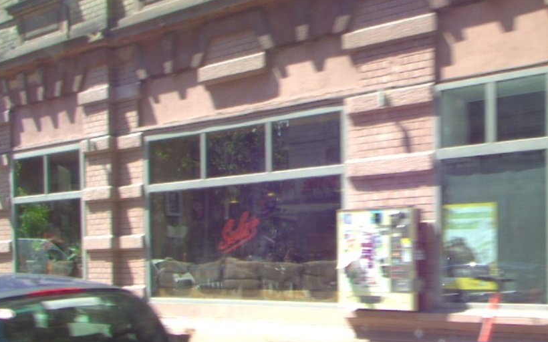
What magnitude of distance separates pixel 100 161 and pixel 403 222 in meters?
5.38

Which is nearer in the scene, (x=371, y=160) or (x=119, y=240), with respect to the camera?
(x=371, y=160)

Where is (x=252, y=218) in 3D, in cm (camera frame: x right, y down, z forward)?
(-41, 98, 1425)

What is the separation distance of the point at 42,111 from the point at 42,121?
0.16m

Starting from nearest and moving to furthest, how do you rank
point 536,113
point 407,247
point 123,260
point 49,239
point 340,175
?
point 536,113 < point 407,247 < point 340,175 < point 123,260 < point 49,239

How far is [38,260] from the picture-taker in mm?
11857

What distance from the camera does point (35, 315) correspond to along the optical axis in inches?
150

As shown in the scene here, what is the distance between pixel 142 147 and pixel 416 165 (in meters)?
4.79

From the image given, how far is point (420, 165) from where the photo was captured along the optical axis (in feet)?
22.9

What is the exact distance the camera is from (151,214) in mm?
10347

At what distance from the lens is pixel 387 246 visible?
6.74 metres

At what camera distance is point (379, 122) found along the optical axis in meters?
7.22

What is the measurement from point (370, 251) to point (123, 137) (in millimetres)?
4838

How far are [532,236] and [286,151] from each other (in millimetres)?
8849

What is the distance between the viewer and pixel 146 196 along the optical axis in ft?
33.6

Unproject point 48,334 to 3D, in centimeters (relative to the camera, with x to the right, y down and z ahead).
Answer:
(-130, 93, 405)

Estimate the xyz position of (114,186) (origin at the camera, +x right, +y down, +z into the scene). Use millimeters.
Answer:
(-2296, 257, 10388)

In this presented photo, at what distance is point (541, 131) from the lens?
19.6 ft

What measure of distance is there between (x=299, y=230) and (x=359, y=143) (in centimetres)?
787

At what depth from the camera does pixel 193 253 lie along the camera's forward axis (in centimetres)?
1120

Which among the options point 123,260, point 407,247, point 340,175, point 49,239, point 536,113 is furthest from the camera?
point 49,239

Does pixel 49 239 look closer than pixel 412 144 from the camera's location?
No

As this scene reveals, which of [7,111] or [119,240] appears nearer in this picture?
[119,240]
